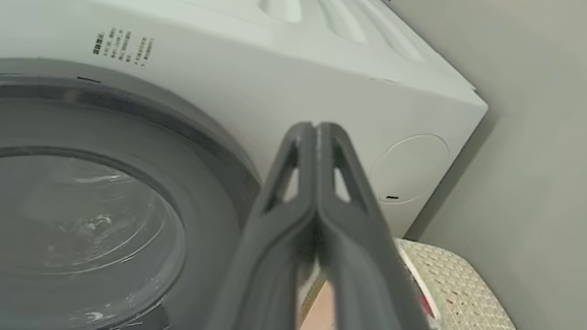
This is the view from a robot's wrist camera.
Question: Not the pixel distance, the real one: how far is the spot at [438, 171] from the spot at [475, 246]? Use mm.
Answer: about 128 mm

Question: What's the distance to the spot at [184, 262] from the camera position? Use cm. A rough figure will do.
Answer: about 61 cm

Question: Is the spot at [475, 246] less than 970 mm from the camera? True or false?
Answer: true

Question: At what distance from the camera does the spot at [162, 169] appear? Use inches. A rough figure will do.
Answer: about 18 in

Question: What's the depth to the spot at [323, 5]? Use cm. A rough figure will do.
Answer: about 68 cm

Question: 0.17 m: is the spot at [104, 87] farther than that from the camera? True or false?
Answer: true

